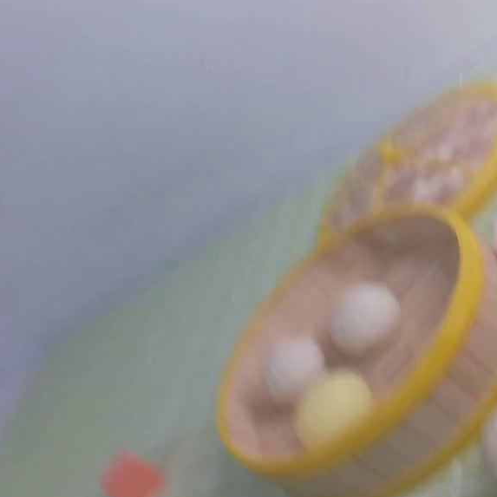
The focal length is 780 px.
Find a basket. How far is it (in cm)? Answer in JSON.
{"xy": [440, 376], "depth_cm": 39.7}
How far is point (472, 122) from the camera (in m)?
0.587
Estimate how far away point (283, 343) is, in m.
0.510
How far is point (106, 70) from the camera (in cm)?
78.0
